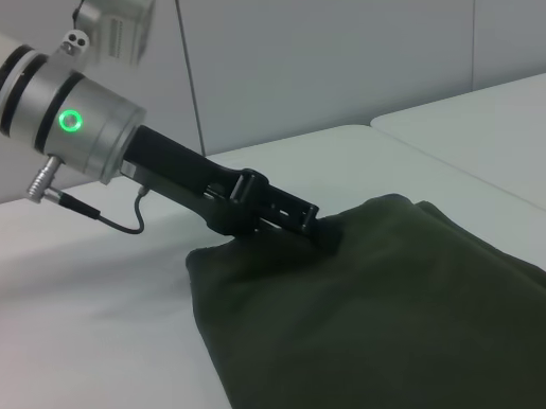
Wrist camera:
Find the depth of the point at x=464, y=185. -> About 60.1 cm.
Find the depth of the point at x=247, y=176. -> About 47.4 cm.
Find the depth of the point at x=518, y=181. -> About 59.7 cm.
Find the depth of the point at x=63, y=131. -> About 42.4 cm.
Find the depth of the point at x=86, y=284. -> About 51.9 cm.
